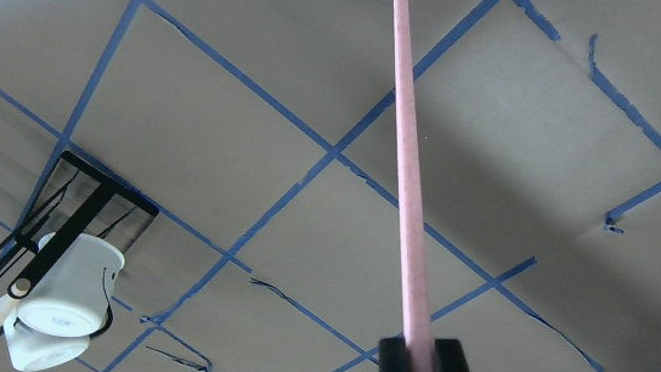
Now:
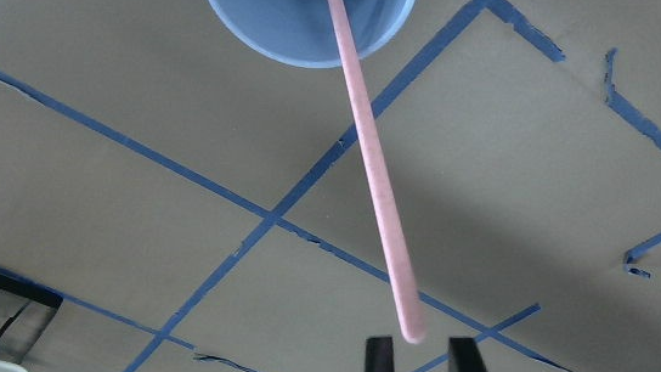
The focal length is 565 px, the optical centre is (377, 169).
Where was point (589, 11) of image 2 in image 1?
[578, 4]
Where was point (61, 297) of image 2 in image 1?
[158, 209]
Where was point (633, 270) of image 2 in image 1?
[612, 229]
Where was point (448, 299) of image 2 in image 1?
[462, 245]
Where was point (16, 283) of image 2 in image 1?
[127, 191]
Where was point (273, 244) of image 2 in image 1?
[331, 177]
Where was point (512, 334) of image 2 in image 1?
[512, 287]
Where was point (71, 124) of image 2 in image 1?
[204, 58]
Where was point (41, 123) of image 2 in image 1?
[184, 55]
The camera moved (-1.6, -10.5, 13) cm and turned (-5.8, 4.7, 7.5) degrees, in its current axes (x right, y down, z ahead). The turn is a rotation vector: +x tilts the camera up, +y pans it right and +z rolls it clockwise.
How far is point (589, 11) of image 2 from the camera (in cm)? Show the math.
In image 1: (578, 4)
Lens distortion: small
With the camera's turn undone = (578, 4) rotated by (5.8, -4.7, -7.5) degrees = (507, -78)
Parallax in y = -78 - 11 = -89 px
Pixels from centre = -78 - 169 = -247 px
Depth = (focal length · move down - pixels from centre · move ahead) / parallax = (565 · (-10.5) - (-247) · 13) / (-89) = (-5932.5 - (-3211)) / (-89) = -2721.5 / (-89) = 30.6 cm
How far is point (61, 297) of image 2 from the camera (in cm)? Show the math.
In image 1: (158, 209)
Lens distortion: small
With the camera's turn undone = (158, 209) rotated by (5.8, -4.7, -7.5) degrees = (108, 184)
Parallax in y = 184 - 297 = -113 px
Pixels from centre = 184 - 169 = 15 px
Depth = (focal length · move down - pixels from centre · move ahead) / parallax = (565 · (-10.5) - 15 · 13) / (-113) = (-5932.5 - 195) / (-113) = -6127.5 / (-113) = 54.2 cm
